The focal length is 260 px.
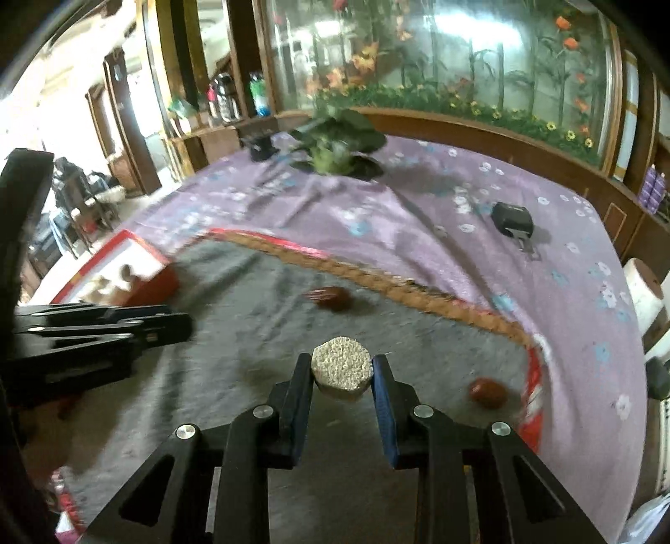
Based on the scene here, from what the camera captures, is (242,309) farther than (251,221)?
No

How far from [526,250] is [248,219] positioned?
34.8 centimetres

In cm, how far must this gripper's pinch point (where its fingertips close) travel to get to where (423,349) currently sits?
7.1

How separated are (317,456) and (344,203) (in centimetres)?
28.0

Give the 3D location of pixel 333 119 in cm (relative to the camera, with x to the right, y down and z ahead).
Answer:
(-0.5, -25.5, 30.6)

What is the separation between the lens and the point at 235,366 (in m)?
0.176

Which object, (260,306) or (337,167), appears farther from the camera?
(337,167)

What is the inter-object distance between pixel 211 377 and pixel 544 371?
249 mm

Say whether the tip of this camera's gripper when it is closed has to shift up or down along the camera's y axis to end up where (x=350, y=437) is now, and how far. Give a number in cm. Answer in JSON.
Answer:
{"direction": "down", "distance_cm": 4.7}

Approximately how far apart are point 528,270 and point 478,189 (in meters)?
0.187

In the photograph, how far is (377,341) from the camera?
0.179m

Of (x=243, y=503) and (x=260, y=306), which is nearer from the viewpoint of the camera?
(x=243, y=503)

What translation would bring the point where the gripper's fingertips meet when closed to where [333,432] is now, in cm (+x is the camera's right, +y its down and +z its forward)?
(-0.4, 4.5, 1.2)

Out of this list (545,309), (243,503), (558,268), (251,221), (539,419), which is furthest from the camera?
(251,221)

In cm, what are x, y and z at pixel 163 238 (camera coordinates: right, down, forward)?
(-27.1, -9.1, 32.8)

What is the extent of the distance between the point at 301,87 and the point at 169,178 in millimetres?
3080

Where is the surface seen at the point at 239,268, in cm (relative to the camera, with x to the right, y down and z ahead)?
(-9.6, -2.8, 23.9)

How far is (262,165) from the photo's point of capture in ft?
1.564

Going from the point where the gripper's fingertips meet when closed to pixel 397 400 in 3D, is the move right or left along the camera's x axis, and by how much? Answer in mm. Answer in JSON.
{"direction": "right", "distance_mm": 20}

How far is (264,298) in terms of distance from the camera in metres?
0.215

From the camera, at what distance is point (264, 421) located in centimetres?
7.1

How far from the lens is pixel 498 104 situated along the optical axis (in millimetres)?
737

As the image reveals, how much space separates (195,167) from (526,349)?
2413 mm

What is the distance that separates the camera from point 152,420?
0.143 meters

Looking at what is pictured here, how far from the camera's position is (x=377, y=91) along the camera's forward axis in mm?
962

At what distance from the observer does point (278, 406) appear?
0.082 meters

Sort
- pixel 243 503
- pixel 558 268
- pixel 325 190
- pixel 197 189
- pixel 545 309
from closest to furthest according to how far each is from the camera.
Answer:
pixel 243 503 → pixel 545 309 → pixel 558 268 → pixel 325 190 → pixel 197 189
